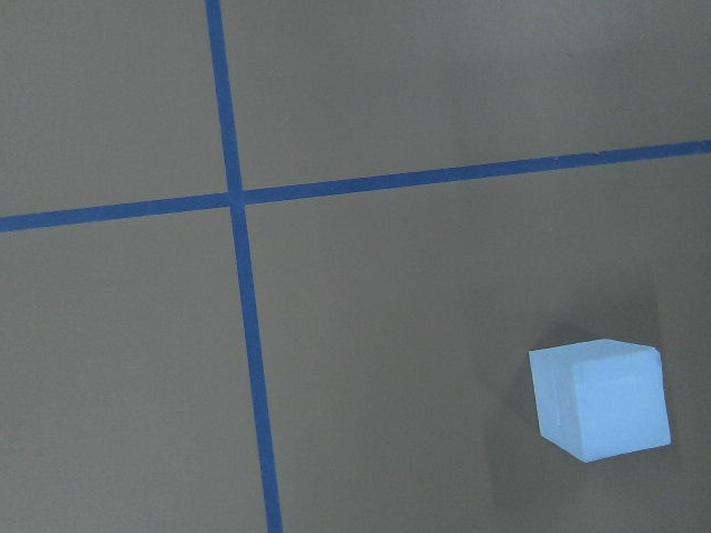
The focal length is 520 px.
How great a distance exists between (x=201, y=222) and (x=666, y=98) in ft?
1.11

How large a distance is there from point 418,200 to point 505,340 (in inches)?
4.45

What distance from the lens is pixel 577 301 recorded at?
14.29 inches

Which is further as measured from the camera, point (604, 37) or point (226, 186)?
point (604, 37)

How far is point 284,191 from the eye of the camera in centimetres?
33.9

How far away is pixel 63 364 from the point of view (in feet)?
1.06

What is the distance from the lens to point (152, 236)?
1.080 feet

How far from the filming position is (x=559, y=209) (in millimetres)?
362

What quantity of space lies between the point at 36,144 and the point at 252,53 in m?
0.15

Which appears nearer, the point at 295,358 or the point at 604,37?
the point at 295,358

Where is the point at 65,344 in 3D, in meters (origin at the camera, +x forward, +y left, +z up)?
(0.323, 0.181, -0.049)

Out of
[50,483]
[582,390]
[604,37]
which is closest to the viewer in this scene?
[582,390]

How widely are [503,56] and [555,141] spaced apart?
6.8 cm

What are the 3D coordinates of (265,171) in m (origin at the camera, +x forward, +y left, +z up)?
(0.338, 0.059, 0.062)

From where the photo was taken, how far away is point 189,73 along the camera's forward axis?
0.33 meters

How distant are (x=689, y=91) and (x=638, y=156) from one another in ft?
0.21

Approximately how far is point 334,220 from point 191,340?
120 millimetres

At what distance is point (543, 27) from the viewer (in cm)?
36.2

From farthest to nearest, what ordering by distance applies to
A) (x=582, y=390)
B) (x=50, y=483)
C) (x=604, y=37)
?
(x=604, y=37)
(x=50, y=483)
(x=582, y=390)

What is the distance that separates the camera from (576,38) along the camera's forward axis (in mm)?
364

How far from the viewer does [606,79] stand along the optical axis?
367mm

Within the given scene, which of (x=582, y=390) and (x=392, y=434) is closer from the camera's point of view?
(x=582, y=390)

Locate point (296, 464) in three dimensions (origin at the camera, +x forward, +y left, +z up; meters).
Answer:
(0.339, 0.038, -0.130)
